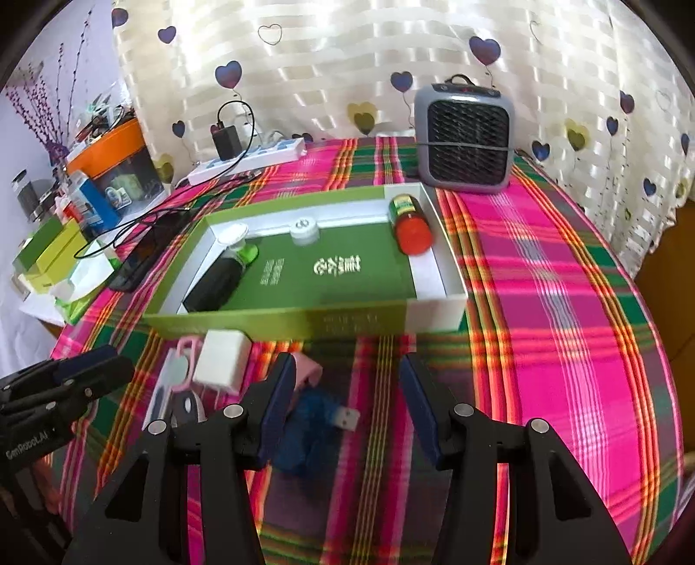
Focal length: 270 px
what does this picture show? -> A gripper's black jaws reach over a plaid-covered table with a shallow box, a heater and various small items on it.
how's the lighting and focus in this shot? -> The scene is brightly lit, with the jaws dark and the image a bit soft.
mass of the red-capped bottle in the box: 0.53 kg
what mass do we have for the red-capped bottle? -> The red-capped bottle's mass is 0.53 kg.
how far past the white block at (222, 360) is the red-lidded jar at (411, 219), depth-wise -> 5.0 cm
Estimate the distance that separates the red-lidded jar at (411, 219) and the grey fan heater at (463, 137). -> 13.4 cm
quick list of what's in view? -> plaid tablecloth, green box, heater, power strip, cables, curtain, gripper jaws
